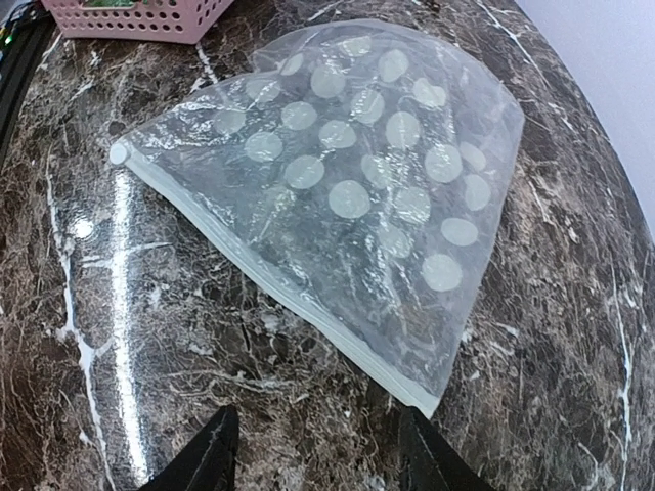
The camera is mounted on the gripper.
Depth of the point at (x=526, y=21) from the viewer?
Around 411mm.
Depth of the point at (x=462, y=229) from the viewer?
Around 256mm.
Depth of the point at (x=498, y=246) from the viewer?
Around 261mm.
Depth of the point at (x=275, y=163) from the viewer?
Around 257mm.
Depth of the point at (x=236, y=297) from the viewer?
Around 223mm.
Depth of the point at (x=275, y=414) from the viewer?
Around 201mm.
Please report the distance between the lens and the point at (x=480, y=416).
About 213mm from the camera.
